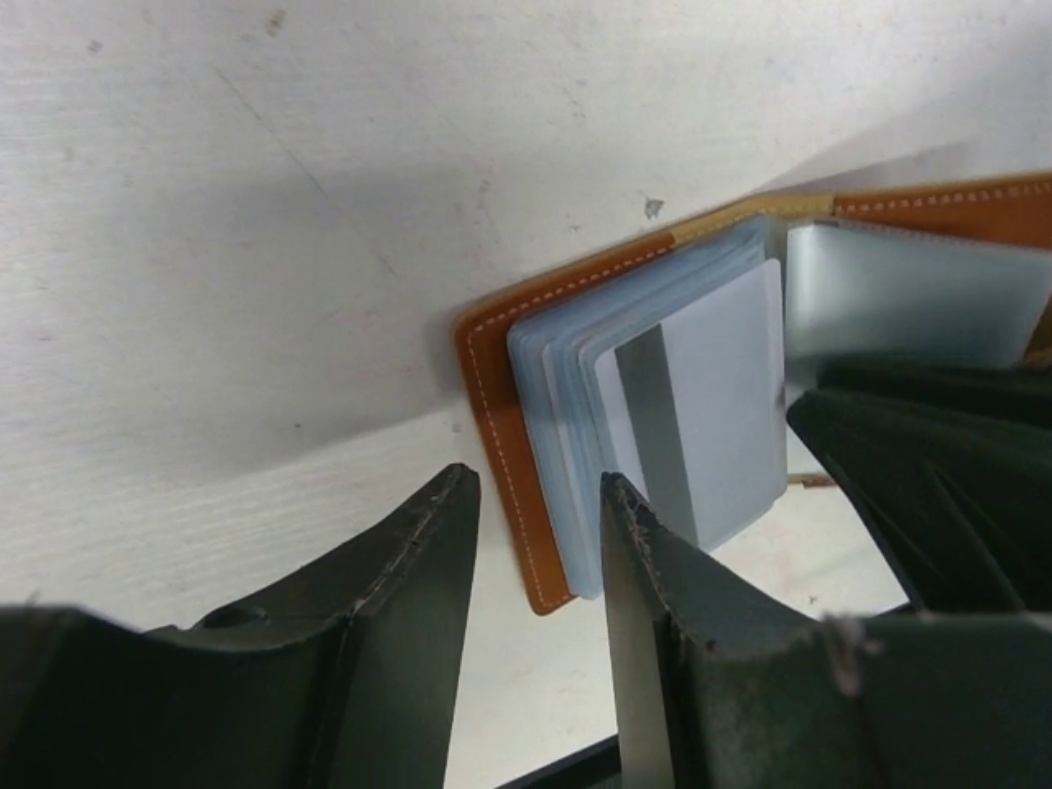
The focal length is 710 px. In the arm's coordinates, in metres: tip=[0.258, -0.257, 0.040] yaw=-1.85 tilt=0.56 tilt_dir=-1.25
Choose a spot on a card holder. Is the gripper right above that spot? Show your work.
Card holder: at (1016, 209)
Where the gripper would land: (489, 421)
Gap right in the image ~ 0.130 m
Gap up in the image ~ 0.040 m
Image right, in the arm's axes = (cos(yaw), sin(yaw)) = (cos(-1.85), sin(-1.85)) = (-0.276, -0.961)
Image up, in the arm's axes = (-sin(yaw), cos(yaw)) = (0.961, -0.276)
Move = gap right * image right + gap up * image up = 0.130 * (-0.276, -0.961) + 0.040 * (0.961, -0.276) = (0.003, -0.136) m
New position = tip + move = (0.258, -0.257) + (0.003, -0.136) = (0.261, -0.393) m
Distance to move = sqrt(0.003**2 + (-0.136)**2) = 0.136 m
Lined up (within 0.02 m)? 0.136 >= 0.02, so no
